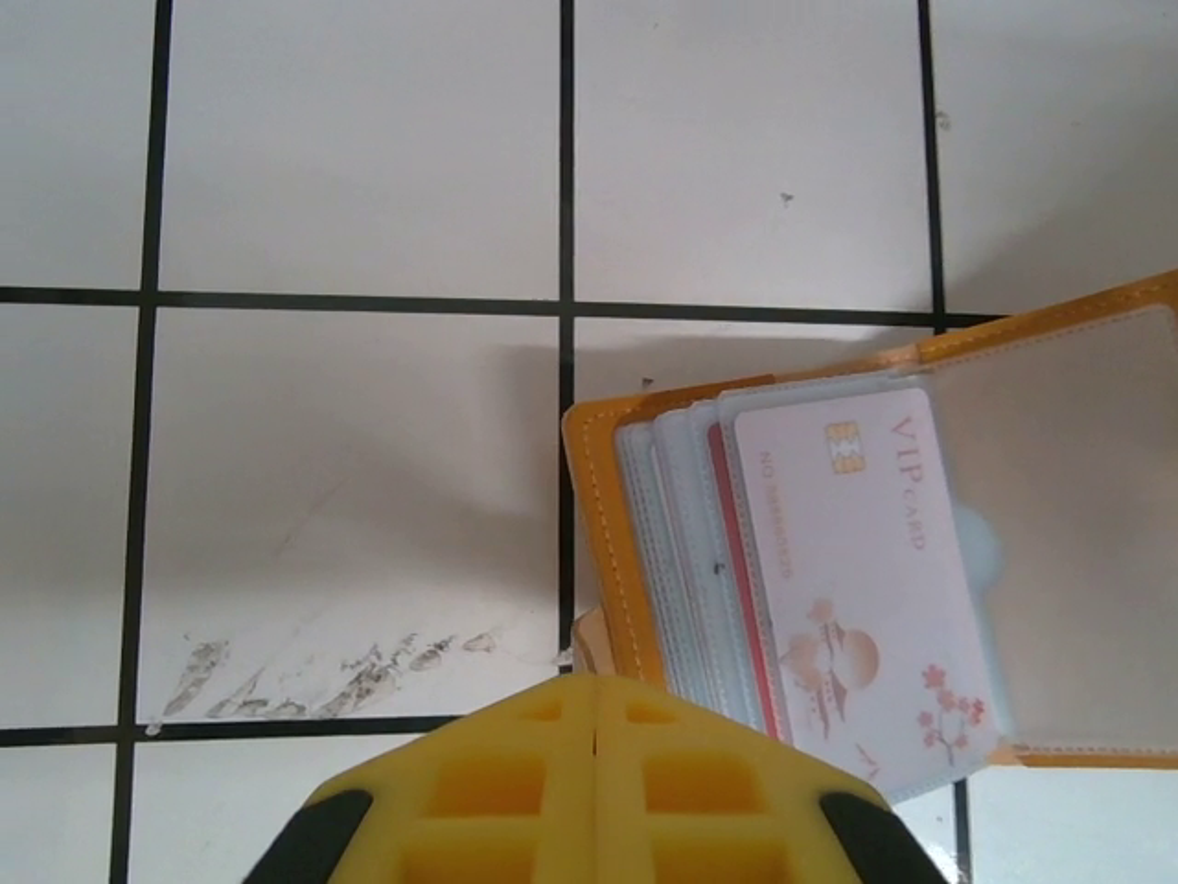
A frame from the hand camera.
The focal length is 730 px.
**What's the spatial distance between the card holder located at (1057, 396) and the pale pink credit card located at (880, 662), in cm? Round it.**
~7 cm

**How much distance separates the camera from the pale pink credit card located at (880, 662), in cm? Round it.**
~16 cm

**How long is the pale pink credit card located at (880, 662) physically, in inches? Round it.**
~3 in

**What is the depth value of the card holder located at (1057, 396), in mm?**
~158 mm

